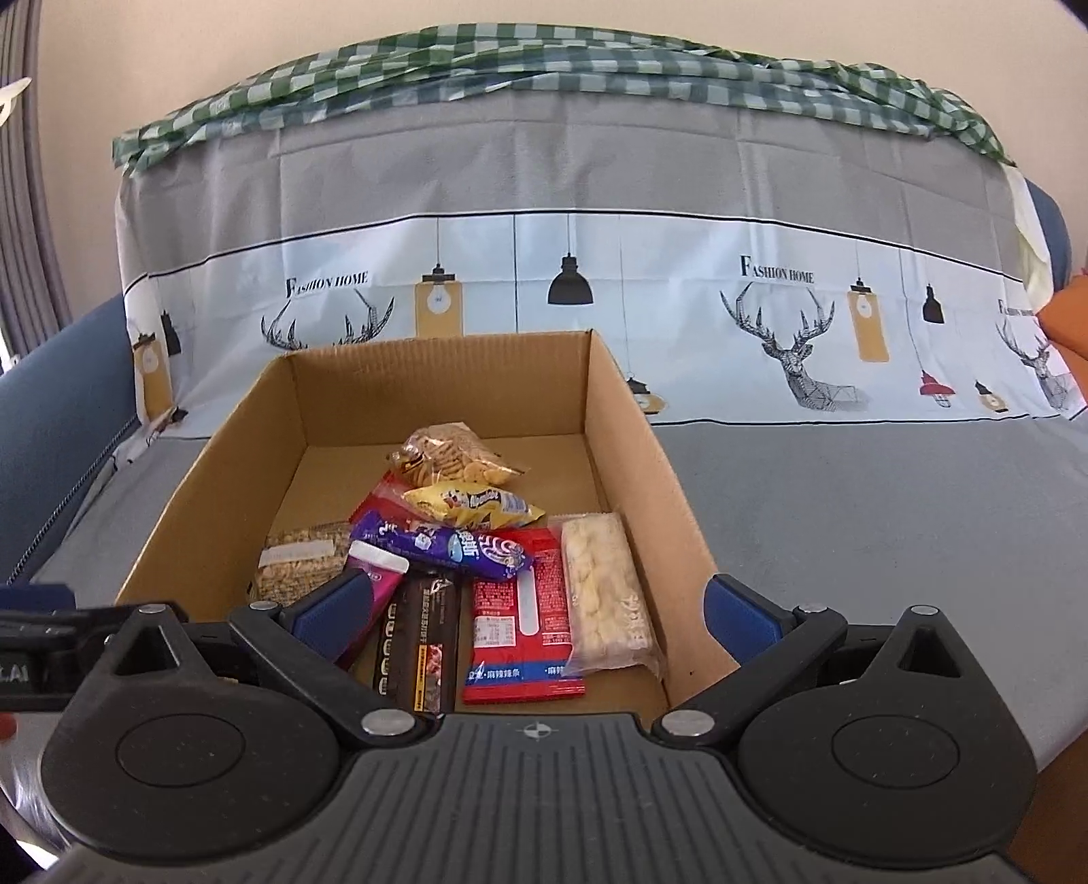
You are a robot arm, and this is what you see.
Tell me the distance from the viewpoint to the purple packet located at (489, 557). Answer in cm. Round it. Roughly 31 centimetres.
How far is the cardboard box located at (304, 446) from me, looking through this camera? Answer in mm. Roughly 448 millimetres.
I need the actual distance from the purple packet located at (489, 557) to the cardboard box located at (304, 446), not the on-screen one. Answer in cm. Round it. Roughly 25 centimetres.
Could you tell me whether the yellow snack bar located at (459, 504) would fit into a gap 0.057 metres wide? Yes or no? Yes.
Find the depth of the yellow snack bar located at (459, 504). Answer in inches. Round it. Roughly 12 inches.
